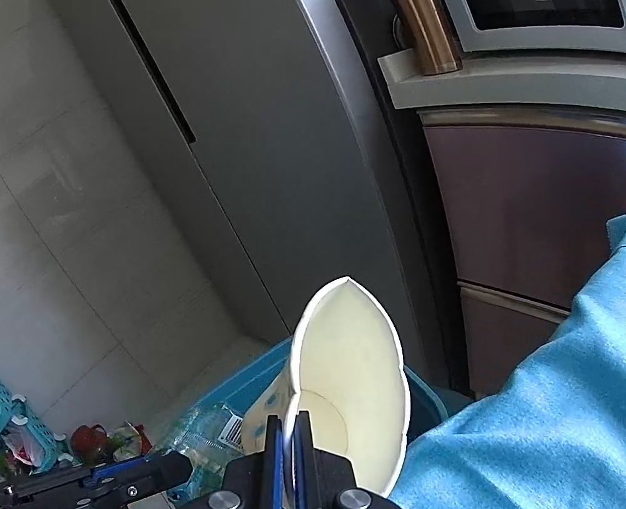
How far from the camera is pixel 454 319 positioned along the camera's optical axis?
2.420 feet

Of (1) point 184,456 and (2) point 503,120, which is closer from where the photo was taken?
(1) point 184,456

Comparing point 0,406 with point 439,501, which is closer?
point 439,501

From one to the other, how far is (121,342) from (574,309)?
4.379 feet

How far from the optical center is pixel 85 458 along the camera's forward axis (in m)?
1.000

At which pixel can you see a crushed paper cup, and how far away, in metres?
[349, 375], 0.157 metres

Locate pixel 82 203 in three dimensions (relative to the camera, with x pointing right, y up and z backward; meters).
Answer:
(-0.729, 0.197, -1.075)

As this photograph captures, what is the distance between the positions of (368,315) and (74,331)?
49.49 inches

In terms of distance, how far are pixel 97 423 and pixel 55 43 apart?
4.484 feet

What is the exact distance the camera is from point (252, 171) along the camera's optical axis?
768 mm

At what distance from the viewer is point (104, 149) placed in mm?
1098

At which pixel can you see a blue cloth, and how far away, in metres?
[561, 461], 0.116 metres

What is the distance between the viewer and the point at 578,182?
406mm

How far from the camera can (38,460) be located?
2.637ft

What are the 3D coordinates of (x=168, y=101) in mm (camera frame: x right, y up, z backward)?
(-330, 380, -823)

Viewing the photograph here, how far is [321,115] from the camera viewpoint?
551mm

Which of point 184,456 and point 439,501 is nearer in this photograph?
point 439,501

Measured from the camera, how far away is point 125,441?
3.741 ft

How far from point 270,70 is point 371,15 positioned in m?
0.184
